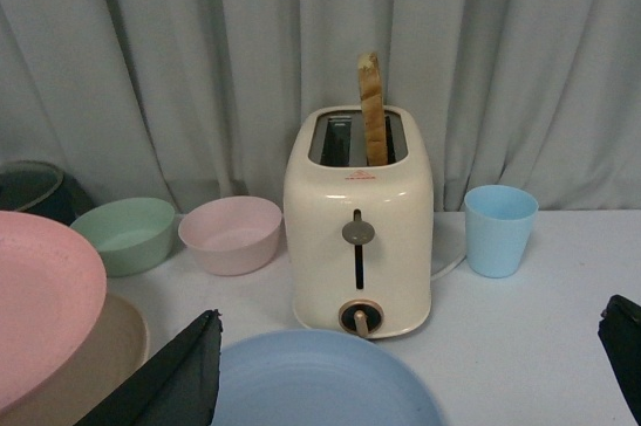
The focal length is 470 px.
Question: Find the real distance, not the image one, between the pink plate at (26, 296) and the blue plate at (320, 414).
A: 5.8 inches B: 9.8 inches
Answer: B: 9.8 inches

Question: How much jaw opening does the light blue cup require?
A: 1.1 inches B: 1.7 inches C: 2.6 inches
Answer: C: 2.6 inches

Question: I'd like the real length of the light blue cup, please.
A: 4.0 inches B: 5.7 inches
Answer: A: 4.0 inches

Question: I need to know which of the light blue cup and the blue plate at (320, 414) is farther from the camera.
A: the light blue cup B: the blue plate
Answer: A: the light blue cup

